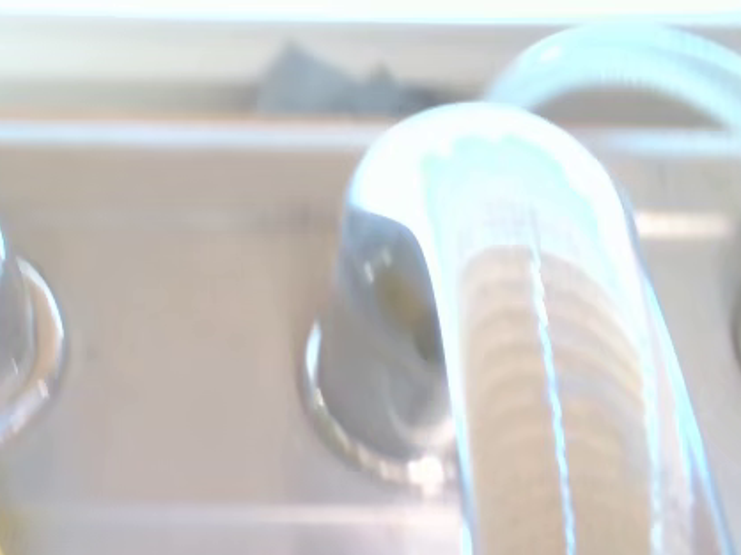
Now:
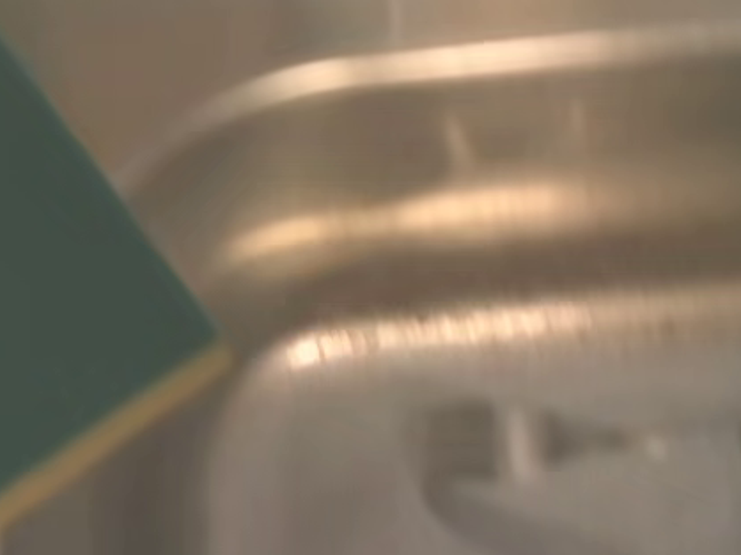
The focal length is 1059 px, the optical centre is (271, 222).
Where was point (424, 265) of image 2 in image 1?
out of view
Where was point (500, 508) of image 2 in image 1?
out of view
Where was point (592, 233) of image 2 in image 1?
out of view
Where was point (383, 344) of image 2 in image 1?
out of view
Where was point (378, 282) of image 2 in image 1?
out of view
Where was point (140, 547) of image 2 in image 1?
out of view
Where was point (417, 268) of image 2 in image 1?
out of view
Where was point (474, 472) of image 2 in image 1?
out of view
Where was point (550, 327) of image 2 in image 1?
out of view
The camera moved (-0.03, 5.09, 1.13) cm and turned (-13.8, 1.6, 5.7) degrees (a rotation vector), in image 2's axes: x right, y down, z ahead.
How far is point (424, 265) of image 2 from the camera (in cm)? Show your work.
Match in image 1: out of view, so can't triangulate
Depth by eye: about 38.7 cm
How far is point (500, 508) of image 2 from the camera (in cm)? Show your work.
Match in image 1: out of view, so can't triangulate
Depth by eye: about 37.5 cm
